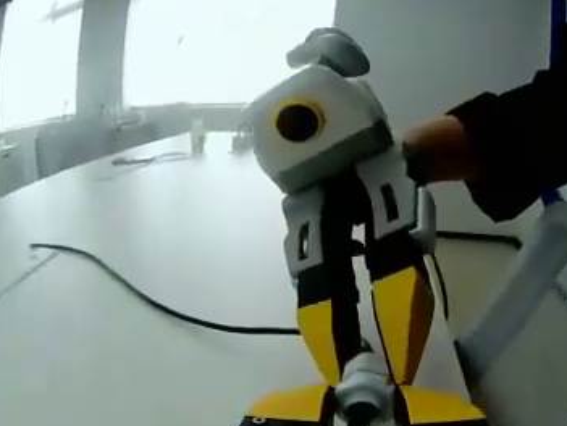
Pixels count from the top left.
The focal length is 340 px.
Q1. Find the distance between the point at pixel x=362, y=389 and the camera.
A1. 10.3 cm

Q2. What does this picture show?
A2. A grey and yellow-and-black gripper-like device is held by a hand in a dark sleeve over a pale table, with bright windows behind.

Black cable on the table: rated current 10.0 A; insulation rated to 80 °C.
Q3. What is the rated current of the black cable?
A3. The black cable's rated current is 10.0 A.

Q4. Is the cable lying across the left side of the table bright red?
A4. No, it's black.

